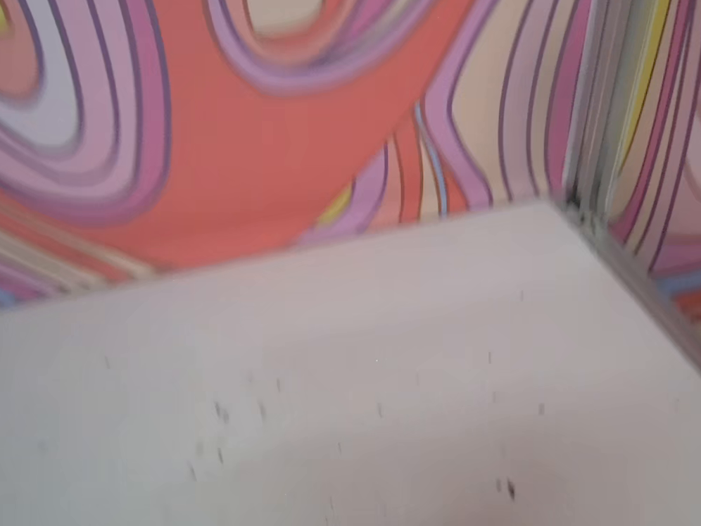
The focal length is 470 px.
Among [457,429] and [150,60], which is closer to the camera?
[457,429]

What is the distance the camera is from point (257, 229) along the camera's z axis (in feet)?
1.53

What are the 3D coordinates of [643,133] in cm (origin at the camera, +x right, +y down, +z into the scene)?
(25.5, -10.5, 39.1)

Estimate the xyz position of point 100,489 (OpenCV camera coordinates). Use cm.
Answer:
(-14.0, 12.3, 28.3)

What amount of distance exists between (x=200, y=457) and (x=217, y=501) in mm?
32

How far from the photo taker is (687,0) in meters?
0.33

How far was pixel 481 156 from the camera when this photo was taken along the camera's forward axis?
17.89 inches

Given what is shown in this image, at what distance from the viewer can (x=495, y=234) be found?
0.41 metres

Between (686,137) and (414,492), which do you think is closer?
(414,492)

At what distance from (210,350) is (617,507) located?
28.1 centimetres

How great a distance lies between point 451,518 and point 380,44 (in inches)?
13.05

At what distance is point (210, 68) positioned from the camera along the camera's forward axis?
39.6cm

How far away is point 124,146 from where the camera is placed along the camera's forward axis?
0.42 meters

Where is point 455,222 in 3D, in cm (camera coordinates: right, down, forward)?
(9.8, -3.4, 43.2)

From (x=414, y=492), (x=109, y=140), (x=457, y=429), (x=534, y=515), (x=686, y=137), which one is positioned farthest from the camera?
(x=109, y=140)

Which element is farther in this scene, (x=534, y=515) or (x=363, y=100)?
(x=363, y=100)

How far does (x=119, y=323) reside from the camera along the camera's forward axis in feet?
1.29

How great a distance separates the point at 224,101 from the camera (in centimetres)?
40.8

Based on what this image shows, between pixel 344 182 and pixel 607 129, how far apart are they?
249mm

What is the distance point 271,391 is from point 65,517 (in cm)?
12.4

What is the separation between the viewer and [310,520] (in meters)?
0.24

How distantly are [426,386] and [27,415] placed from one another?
262mm

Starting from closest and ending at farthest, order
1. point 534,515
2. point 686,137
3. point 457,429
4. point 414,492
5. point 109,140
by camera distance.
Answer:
1. point 534,515
2. point 414,492
3. point 457,429
4. point 686,137
5. point 109,140
